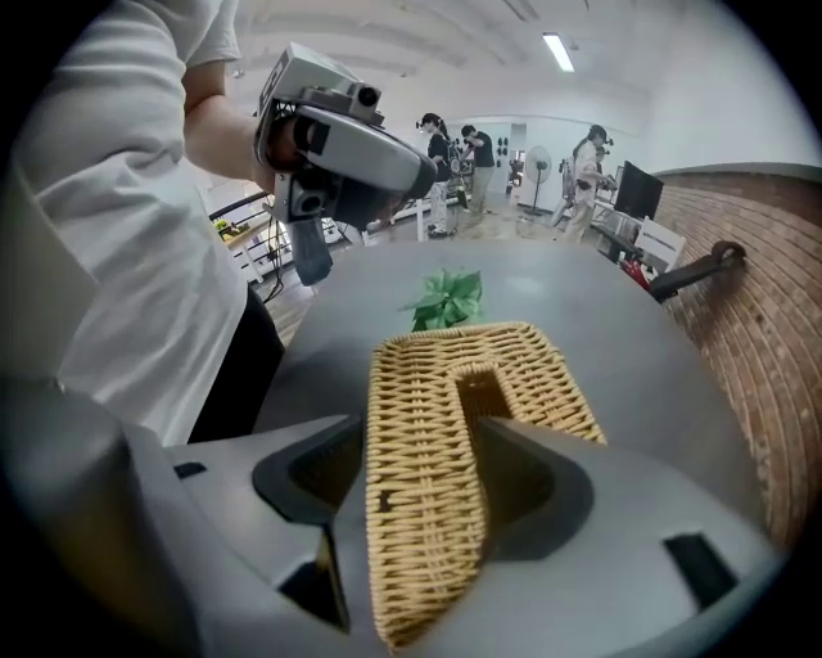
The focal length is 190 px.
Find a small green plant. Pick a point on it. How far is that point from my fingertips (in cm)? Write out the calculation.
Where the fingertips would meet: pixel (403, 414), depth ~ 10.7 cm
Small green plant: pixel (447, 297), depth ~ 20.8 cm
Forward = object depth - fingertip depth = 20.8 - 10.7 = 10.1 cm
Right of the fingertips ~ 4.2 cm
Down from the fingertips ~ -8.1 cm
Distance = sqrt(forward**2 + right**2 + down**2) = sqrt(10.1**2 + 4.2**2 + (-8.1)**2) = 13.6 cm
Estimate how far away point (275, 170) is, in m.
0.12
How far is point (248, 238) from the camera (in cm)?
117.5
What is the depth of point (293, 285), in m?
2.06
